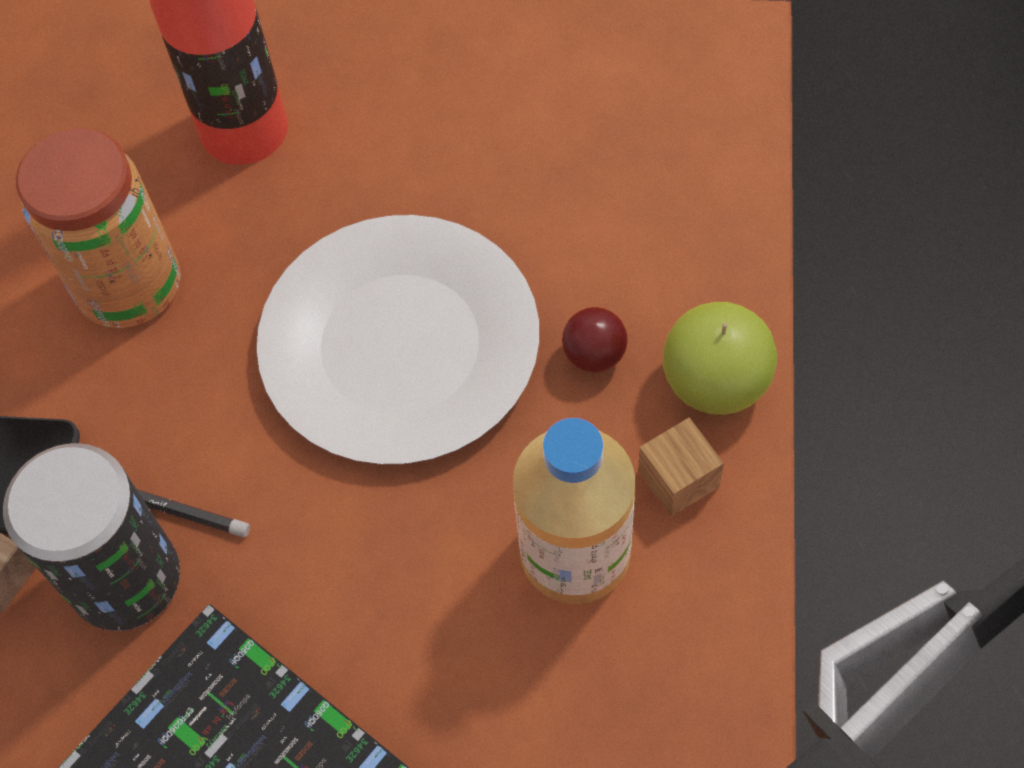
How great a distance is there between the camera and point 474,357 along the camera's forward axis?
97.3cm

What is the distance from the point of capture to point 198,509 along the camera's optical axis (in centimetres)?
93.1

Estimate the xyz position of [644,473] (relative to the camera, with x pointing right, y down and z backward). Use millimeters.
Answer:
(78, 53, -927)

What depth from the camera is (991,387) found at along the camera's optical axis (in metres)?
1.829

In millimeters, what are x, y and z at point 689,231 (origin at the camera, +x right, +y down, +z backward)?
(114, -98, -1012)

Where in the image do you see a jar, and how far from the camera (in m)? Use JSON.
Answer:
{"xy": [98, 227], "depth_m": 0.900}

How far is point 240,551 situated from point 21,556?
12.4cm

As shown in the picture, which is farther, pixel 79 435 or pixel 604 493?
pixel 79 435

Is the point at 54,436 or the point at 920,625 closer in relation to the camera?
the point at 920,625

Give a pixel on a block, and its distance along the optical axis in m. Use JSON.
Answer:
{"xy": [680, 466], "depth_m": 0.900}

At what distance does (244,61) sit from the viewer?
96.8 cm

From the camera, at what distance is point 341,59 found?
3.569 ft

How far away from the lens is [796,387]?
6.037 feet

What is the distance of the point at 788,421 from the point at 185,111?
0.459 m

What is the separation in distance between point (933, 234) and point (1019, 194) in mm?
125

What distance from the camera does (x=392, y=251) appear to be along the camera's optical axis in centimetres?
100.3

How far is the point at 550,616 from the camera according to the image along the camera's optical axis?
89.9cm

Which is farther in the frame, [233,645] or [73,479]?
[233,645]

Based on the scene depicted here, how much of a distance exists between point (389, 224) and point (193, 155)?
0.502 feet
